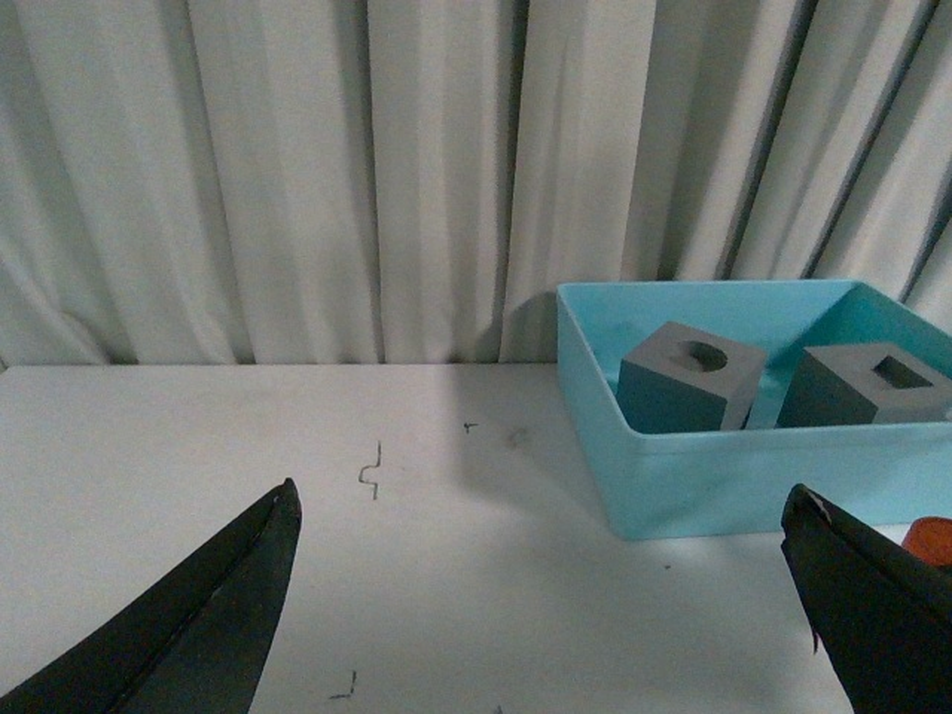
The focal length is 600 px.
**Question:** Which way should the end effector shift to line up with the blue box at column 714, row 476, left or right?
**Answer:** right

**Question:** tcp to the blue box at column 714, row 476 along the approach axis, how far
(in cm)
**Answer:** 22.4

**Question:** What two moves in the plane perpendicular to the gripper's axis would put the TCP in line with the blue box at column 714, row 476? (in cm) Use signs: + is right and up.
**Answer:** [14.9, -18.9]

